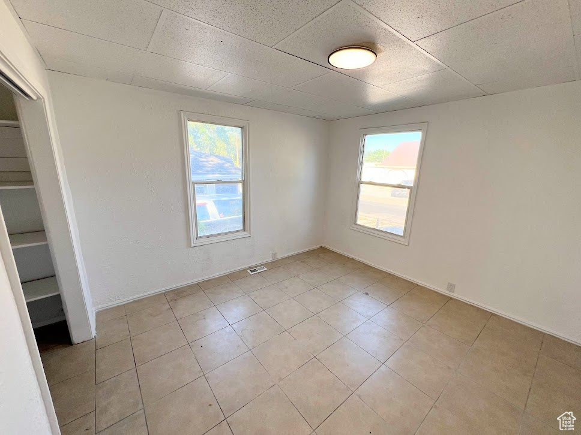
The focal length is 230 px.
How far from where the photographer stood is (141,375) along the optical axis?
1812 mm

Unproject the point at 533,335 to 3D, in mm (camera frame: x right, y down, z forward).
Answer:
(2469, 1206, 2338)

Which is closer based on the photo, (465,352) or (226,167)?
(465,352)

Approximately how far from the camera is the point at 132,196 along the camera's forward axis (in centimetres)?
254

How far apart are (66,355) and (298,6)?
3.08 meters

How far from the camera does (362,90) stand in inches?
95.0

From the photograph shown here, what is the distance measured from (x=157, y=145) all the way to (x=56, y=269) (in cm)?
149

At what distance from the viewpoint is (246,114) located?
3152 mm

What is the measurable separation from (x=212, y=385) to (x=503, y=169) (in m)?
3.46

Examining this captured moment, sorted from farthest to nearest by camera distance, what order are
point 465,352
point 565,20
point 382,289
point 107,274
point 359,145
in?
point 359,145, point 382,289, point 107,274, point 465,352, point 565,20

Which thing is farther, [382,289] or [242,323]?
[382,289]

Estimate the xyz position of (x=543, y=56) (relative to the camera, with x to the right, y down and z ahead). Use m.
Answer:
(1.74, -1.11, 1.58)

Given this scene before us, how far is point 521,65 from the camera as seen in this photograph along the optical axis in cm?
173

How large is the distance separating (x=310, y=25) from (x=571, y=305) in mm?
3387

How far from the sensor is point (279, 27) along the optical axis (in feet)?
4.39

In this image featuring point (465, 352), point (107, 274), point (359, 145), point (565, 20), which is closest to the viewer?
point (565, 20)

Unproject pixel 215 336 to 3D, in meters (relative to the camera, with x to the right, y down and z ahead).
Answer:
(-0.73, 1.16, 2.24)

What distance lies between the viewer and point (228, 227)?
3438 millimetres

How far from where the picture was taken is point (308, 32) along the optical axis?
1.37 metres

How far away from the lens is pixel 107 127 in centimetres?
230

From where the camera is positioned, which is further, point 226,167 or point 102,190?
point 226,167

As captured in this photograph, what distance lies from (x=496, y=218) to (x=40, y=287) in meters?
4.63

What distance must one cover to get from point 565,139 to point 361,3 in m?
2.41
